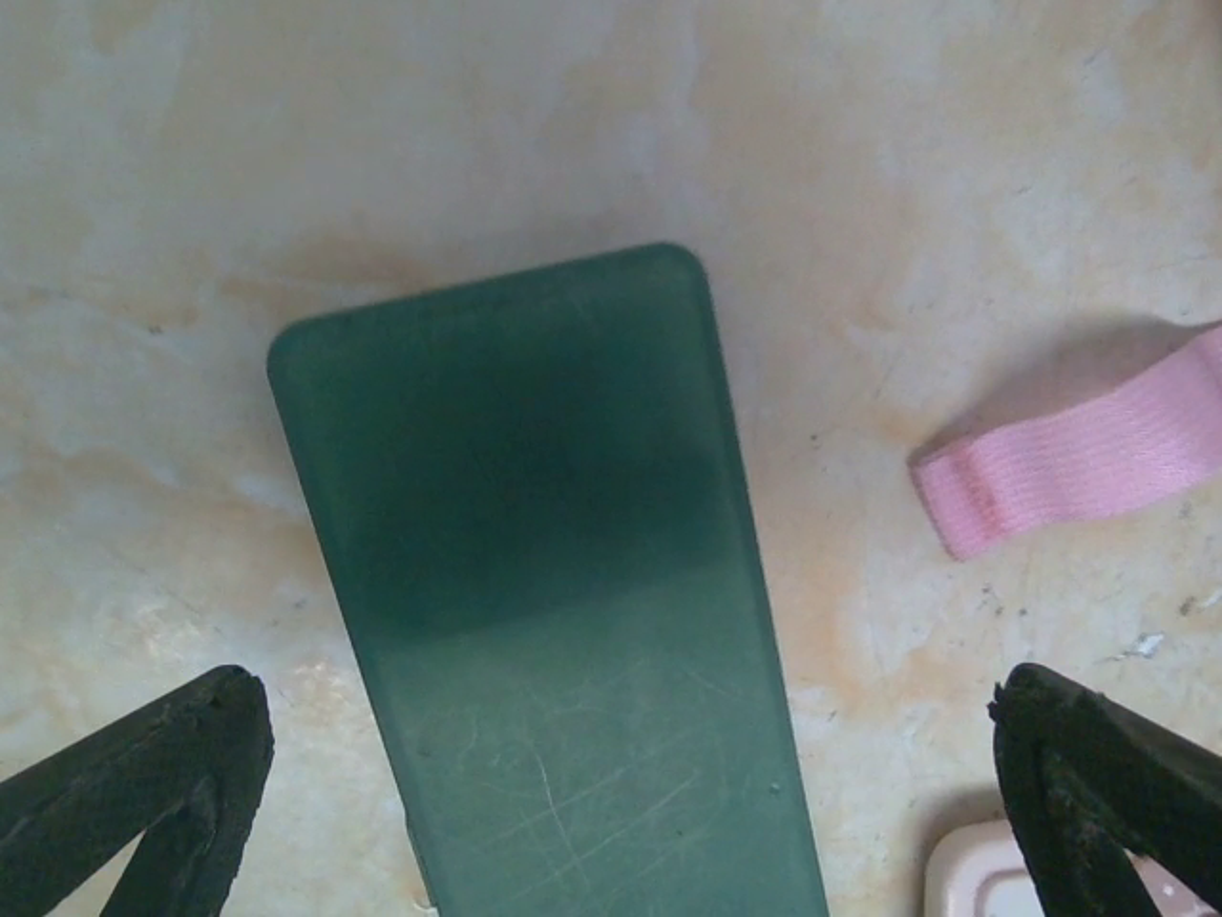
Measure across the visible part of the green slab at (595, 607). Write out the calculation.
Actual size ≈ 6.8 cm
Opposite edges: (358, 653), (761, 575)
Size in pixels = √((761 - 358)² + (653 - 575)²) = 410 px
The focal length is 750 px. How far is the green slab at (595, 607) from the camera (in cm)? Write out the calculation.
Distance from the camera = focal length · actual size / size in pixels = 750 · 6.8 / 410 = 12.4 cm
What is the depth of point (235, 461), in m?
0.130
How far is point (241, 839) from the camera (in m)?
0.089
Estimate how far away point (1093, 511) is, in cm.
16.7
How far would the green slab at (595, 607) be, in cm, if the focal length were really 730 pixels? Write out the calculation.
Distance from the camera = focal length · actual size / size in pixels = 730 · 6.8 / 410 = 12.1 cm
